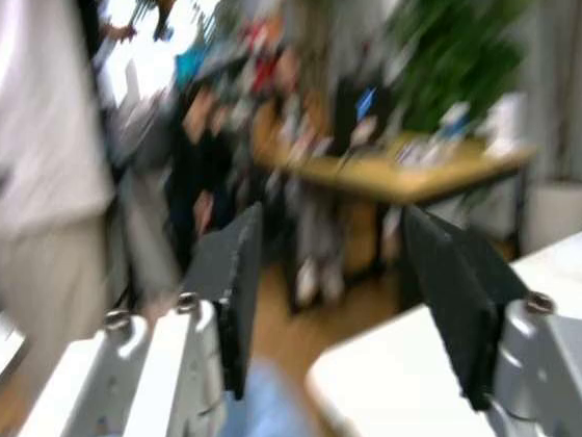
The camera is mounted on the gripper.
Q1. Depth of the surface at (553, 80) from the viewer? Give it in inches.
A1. 77.8

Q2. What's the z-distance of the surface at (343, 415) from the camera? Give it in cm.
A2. 31.6

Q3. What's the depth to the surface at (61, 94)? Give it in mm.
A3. 737

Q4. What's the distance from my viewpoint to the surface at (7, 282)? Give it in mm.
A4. 736

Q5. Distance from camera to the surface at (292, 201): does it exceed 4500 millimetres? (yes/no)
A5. No

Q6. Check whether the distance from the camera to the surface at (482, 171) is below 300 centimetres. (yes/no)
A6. Yes

